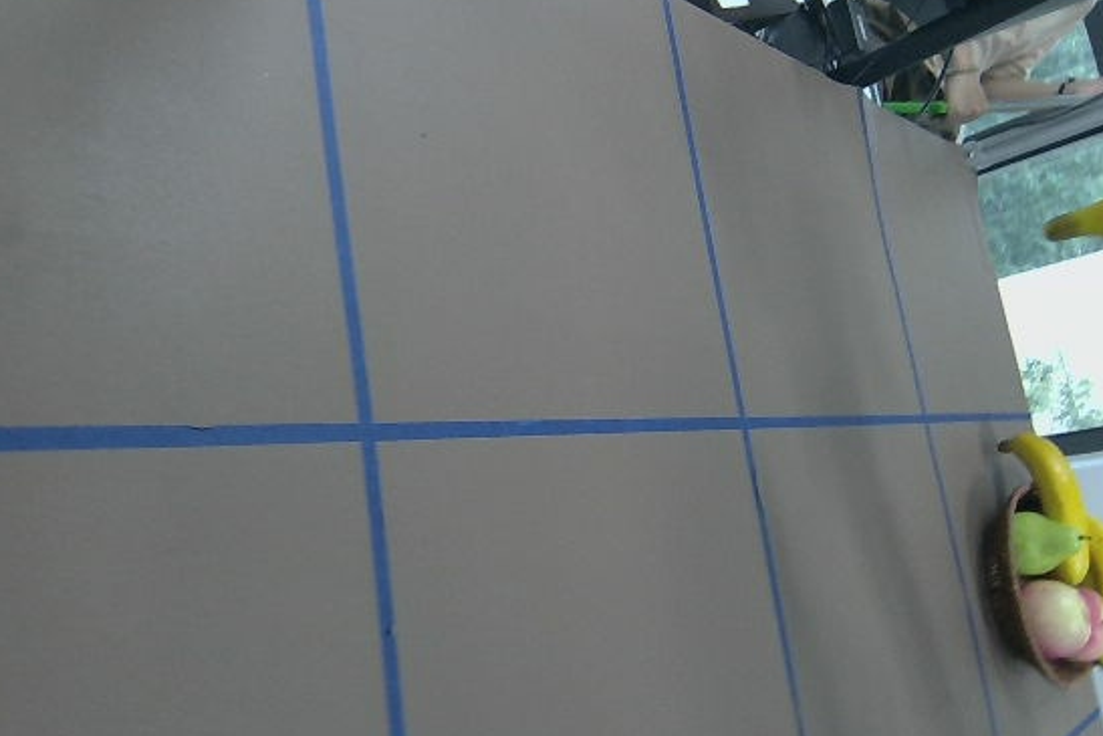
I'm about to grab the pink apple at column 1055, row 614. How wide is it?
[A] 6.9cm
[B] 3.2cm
[A] 6.9cm
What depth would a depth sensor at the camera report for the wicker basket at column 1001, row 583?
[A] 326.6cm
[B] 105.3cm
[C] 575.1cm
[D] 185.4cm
[B] 105.3cm
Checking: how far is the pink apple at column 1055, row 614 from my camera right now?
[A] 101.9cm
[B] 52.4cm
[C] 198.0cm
[A] 101.9cm
